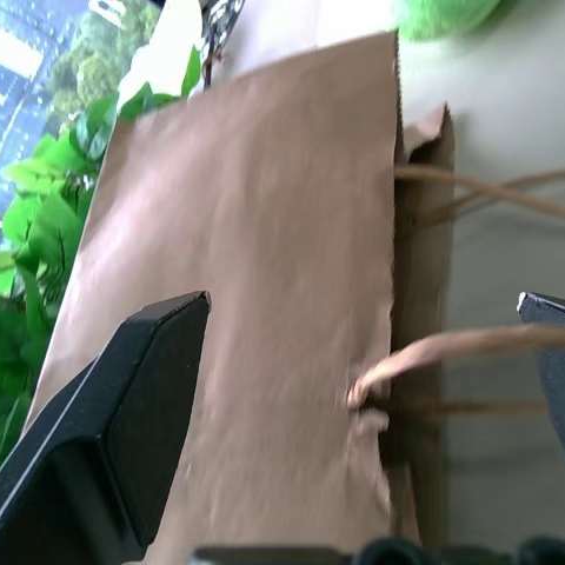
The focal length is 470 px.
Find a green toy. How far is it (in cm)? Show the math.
Location: (424, 20)
Opposite edges: (397, 20), (483, 20)
Size in pixels = 483 - 397 = 86 px
Real size ≈ 3.7 cm
Distance from the camera = focal length · real size / size in pixels = 470 · 3.7 / 86 = 20.2 cm
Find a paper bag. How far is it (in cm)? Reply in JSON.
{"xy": [248, 193], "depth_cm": 16.5}
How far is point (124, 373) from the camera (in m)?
0.07
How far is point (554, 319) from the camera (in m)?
0.09
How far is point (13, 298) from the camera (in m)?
0.32
